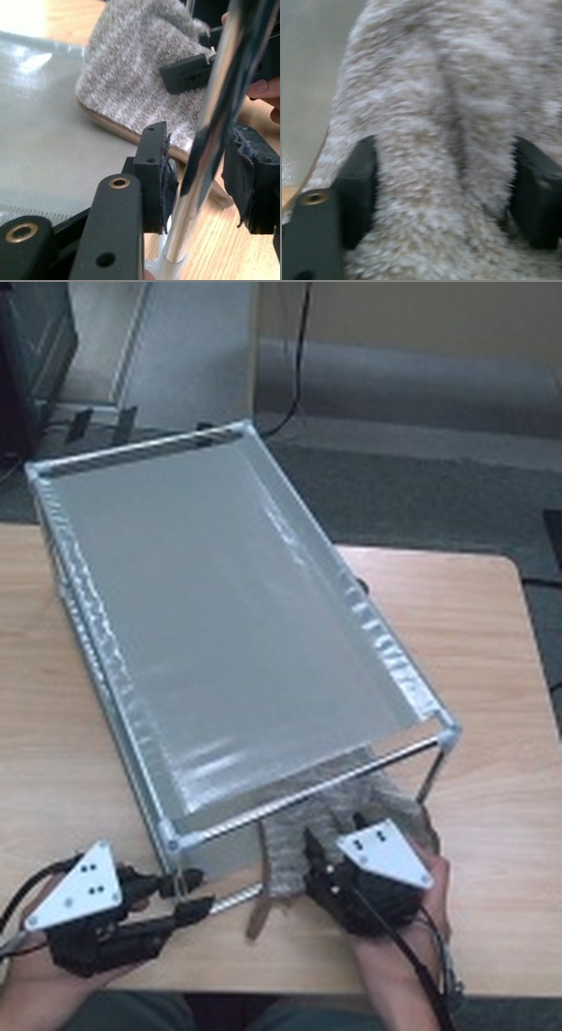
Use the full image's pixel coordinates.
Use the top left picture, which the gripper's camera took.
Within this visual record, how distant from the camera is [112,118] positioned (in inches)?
8.20

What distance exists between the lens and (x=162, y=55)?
0.669 feet

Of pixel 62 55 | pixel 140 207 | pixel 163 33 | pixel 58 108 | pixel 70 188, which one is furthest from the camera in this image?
pixel 62 55

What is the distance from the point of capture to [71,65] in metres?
0.311

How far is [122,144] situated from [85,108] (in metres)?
0.042

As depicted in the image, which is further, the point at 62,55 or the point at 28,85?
the point at 62,55

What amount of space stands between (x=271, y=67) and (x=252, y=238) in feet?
0.385

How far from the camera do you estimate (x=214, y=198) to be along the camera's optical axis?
0.585 ft

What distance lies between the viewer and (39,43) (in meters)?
0.342

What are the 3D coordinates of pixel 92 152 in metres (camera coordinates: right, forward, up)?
(-0.036, 0.202, -0.010)

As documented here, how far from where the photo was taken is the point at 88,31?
0.412m

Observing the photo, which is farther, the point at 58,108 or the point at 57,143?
the point at 58,108

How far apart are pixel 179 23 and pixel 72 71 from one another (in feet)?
0.477

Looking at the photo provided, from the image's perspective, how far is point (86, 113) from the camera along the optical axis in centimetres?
23.9

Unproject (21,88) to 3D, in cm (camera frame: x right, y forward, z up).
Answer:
(-11.3, 25.9, 5.0)

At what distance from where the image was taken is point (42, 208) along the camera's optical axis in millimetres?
160

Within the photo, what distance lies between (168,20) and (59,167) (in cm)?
14.0

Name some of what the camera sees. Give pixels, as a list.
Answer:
- rack leg (218, 117)
